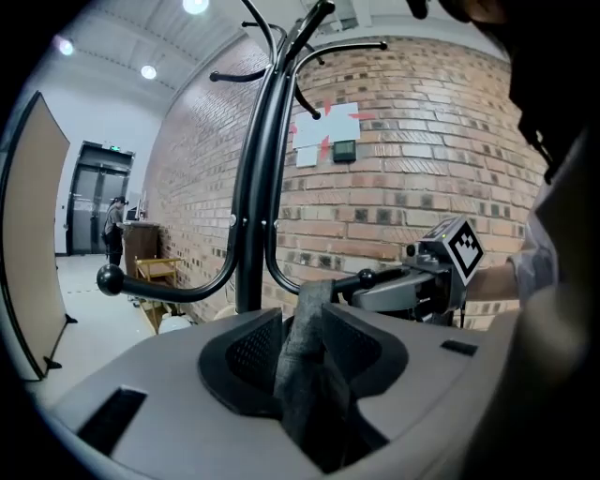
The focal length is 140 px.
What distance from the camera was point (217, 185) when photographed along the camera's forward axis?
785 millimetres

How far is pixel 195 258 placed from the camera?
2.908 ft

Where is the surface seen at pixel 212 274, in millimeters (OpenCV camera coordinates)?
(-570, 229, 797)

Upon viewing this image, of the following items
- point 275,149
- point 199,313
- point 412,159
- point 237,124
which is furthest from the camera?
point 199,313

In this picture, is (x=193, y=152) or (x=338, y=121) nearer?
(x=338, y=121)

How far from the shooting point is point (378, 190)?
445 millimetres

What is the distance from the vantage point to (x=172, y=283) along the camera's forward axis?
1.003 metres

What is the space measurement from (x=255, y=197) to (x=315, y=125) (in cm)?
61.5

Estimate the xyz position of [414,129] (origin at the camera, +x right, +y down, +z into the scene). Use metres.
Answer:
(0.433, -0.418, 0.373)

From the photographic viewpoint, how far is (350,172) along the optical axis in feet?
1.592

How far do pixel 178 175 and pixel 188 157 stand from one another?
23.0 cm

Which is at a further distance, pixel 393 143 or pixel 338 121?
pixel 338 121

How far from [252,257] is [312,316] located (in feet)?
0.289

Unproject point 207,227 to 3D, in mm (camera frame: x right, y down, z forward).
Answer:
(-613, -72, 819)

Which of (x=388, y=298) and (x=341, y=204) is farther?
(x=341, y=204)

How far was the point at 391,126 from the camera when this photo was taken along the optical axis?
40.9cm

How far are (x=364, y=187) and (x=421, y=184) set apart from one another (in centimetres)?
20.5

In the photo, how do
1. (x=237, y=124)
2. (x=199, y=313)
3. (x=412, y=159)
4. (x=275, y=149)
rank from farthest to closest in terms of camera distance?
(x=199, y=313)
(x=237, y=124)
(x=412, y=159)
(x=275, y=149)

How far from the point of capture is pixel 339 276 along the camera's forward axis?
0.500 m

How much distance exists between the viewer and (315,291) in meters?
0.134

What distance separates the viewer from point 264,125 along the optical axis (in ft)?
0.469

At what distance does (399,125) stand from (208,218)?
1.120m

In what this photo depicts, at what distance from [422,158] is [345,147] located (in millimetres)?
290
